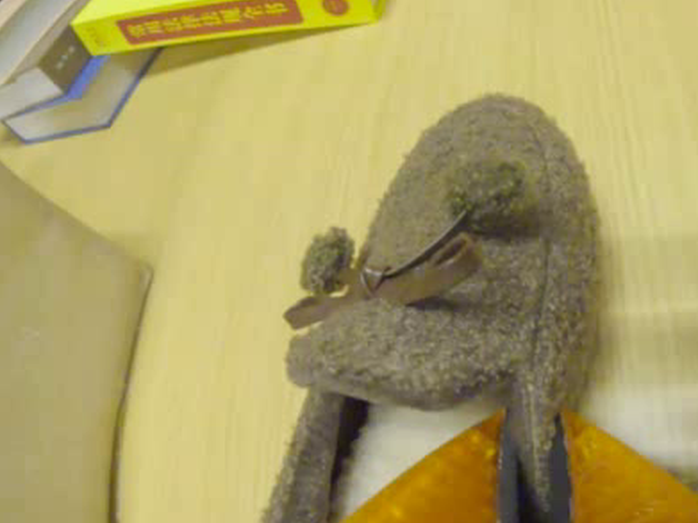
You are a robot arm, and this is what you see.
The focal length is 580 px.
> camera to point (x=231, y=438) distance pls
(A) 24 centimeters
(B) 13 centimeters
A
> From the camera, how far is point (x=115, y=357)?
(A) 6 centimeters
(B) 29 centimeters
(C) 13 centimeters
B
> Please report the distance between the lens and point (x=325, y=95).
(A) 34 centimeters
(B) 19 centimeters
A
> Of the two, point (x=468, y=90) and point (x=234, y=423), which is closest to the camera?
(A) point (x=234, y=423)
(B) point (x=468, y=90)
A
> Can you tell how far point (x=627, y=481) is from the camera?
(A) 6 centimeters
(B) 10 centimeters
B
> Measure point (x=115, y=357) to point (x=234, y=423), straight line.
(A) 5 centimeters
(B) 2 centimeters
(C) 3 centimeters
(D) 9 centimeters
D
